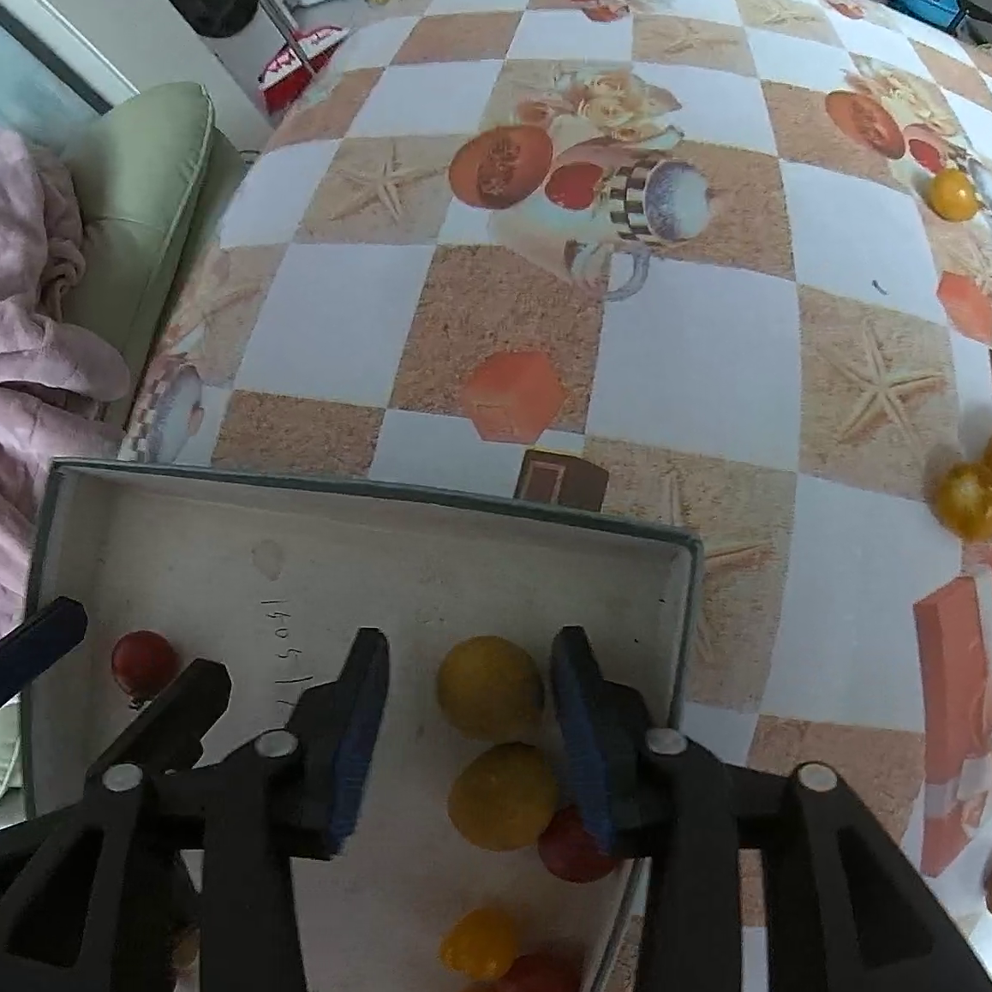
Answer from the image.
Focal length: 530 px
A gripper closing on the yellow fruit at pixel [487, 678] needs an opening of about 2.5 cm.
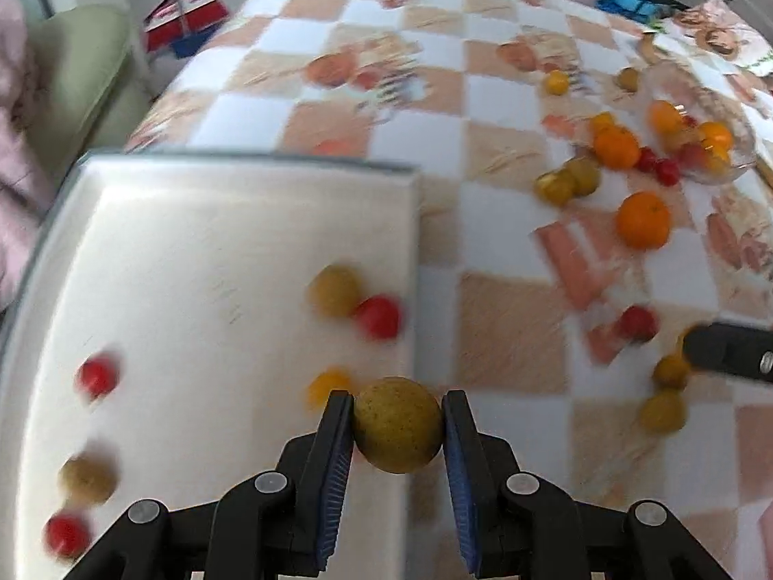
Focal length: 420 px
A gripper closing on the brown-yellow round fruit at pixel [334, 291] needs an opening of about 2.6 cm.
